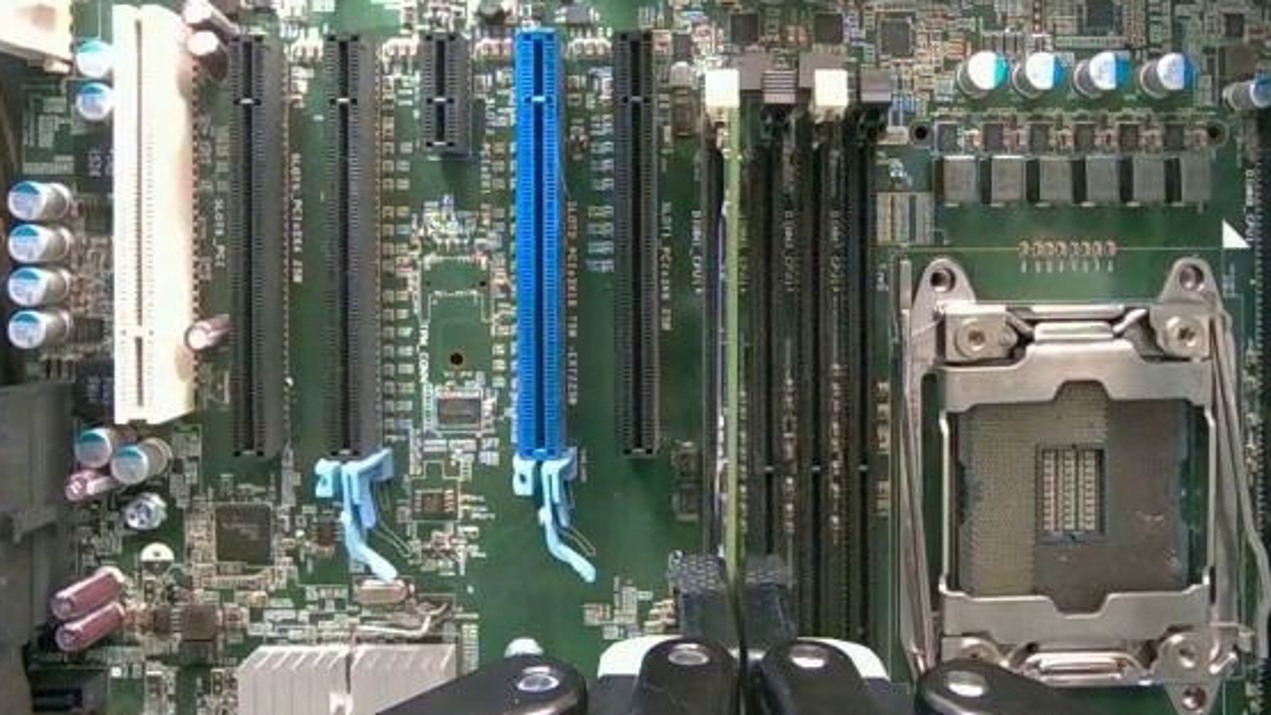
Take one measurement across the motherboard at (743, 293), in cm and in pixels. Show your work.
Real span ≈ 26.8 cm
Endpoints: (41, 306), (1257, 285)
Span in the image = √((1257 − 41)² + (306 − 285)²) = 1216 px
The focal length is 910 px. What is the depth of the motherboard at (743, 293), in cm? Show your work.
Distance = focal length × real span ÷ span in the image = 910 × 26.8 ÷ 1216 = 20.1 cm
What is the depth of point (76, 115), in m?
0.20
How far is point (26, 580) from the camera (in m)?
0.18
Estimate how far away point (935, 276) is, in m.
0.20
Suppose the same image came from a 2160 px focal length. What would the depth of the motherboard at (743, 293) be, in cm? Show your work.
Distance = focal length × real span ÷ span in the image = 2160 × 26.8 ÷ 1216 = 47.6 cm
